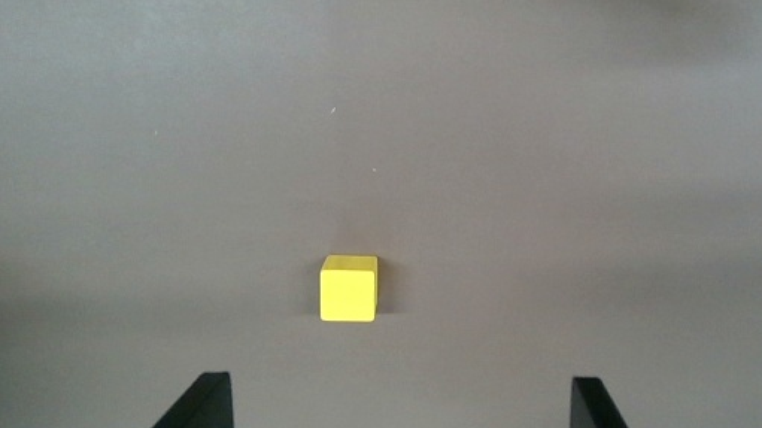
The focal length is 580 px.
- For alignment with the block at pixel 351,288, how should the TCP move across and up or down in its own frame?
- 0.072 m to the left, 0.080 m down
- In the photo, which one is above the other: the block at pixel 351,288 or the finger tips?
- the block at pixel 351,288
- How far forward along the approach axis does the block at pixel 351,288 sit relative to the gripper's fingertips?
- 0.358 m
